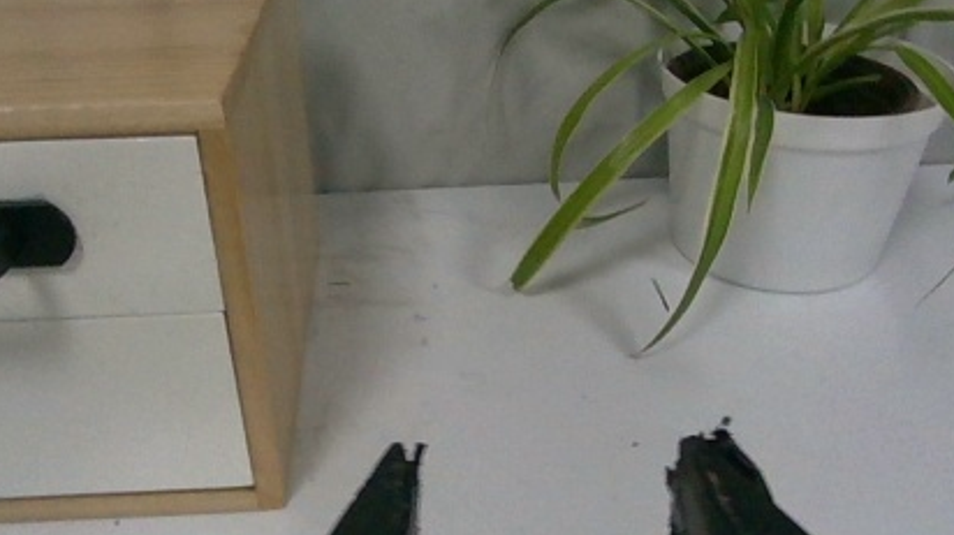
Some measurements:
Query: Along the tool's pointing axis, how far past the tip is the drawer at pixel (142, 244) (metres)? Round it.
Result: 0.23
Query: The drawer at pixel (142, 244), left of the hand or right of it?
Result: left
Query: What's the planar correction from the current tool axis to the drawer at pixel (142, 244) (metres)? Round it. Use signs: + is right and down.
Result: [-0.12, 0.11]
